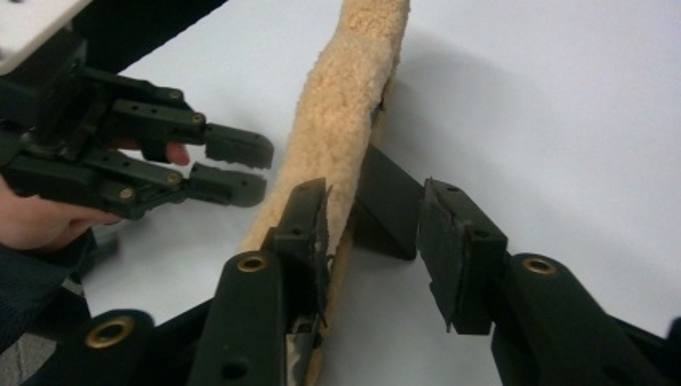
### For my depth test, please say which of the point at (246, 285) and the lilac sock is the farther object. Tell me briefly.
This image doesn't seem to have a lilac sock in it.

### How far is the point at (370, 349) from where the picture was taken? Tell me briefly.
Approximately 20.2 cm.

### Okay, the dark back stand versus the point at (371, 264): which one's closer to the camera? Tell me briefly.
It looks like the dark back stand is nearer.

